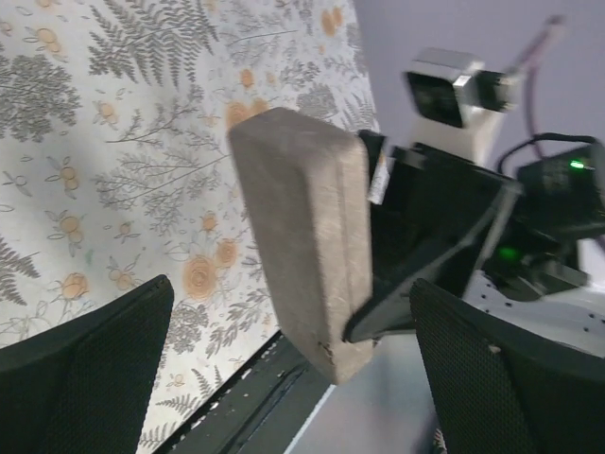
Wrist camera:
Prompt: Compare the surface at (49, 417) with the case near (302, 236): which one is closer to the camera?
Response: Between the surface at (49, 417) and the case near (302, 236), the one more in the foreground is the surface at (49, 417).

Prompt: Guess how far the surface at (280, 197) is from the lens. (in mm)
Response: The range from the camera to the surface at (280, 197) is 184 millimetres.

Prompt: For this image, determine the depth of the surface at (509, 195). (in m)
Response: The estimated depth of the surface at (509, 195) from the camera is 0.228 metres.

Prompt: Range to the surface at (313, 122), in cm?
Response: The camera sees the surface at (313, 122) at a depth of 18.1 centimetres.

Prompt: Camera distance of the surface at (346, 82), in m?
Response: The surface at (346, 82) has a depth from the camera of 0.653 metres.

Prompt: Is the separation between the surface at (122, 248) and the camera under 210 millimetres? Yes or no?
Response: No

